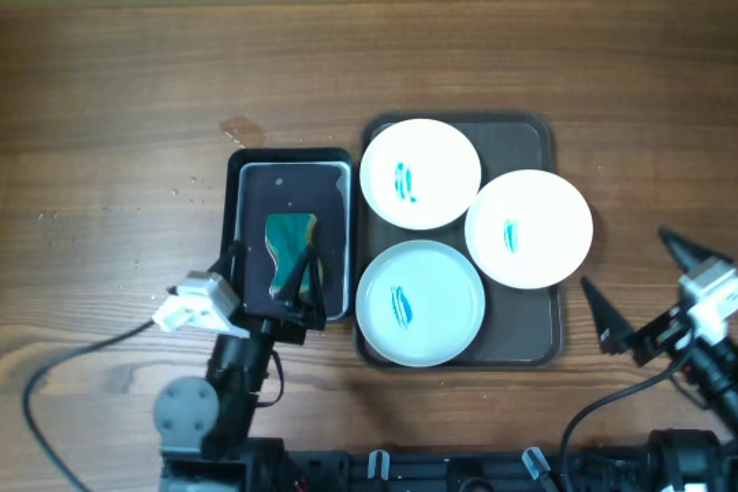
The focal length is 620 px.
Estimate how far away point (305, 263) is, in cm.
64.5
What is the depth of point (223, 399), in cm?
54.7
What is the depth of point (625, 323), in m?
0.57
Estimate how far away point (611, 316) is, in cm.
57.9
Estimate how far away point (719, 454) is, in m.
0.54
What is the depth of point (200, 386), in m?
0.54
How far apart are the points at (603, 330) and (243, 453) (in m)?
0.37
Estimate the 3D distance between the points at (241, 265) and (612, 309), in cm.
40.5
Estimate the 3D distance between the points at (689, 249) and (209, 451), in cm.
48.2
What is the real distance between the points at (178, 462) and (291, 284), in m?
0.20
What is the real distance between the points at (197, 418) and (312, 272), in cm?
18.7
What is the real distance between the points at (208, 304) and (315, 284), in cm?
11.0
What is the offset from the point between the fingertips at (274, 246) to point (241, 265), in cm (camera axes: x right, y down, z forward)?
-4.3, 2.2, 2.3
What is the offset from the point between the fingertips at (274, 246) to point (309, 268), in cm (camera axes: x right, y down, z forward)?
4.4, 2.3, -2.4
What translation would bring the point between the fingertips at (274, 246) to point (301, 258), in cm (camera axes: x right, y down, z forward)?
3.8, 1.3, -3.9
